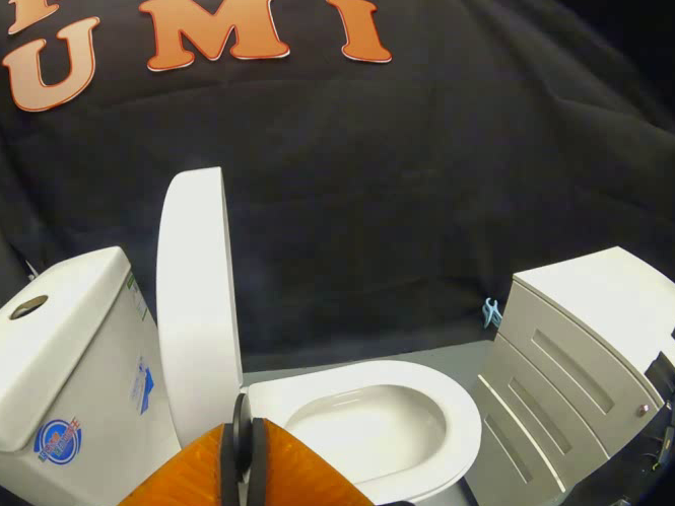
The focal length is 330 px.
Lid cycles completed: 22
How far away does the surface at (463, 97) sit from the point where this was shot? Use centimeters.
97.1

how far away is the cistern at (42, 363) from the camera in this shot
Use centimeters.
16.4

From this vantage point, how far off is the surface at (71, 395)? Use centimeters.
18.7

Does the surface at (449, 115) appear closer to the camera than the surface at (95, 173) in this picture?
Nope

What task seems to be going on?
The gripper seems to be raising or lowering the toilet's lid or seat.

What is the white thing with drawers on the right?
It is a small white drawer cabinet.

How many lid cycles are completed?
22 lid cycles are completed.

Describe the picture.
An orange-fingered gripper is in front of a white toilet with its lid raised, with a white drawer cabinet to the right and a black cloth backdrop with orange letters behind.

